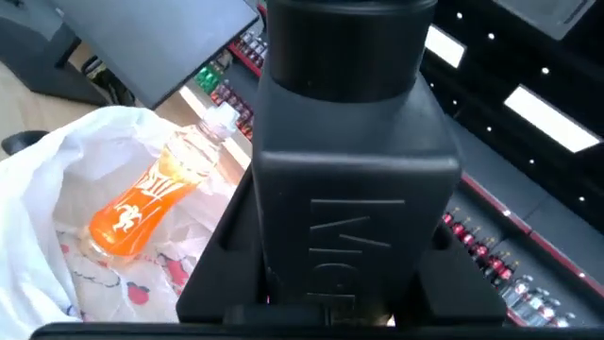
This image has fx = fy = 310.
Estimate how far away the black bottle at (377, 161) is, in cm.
5.2
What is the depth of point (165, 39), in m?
0.611
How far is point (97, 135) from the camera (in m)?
0.362
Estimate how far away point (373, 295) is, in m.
0.078
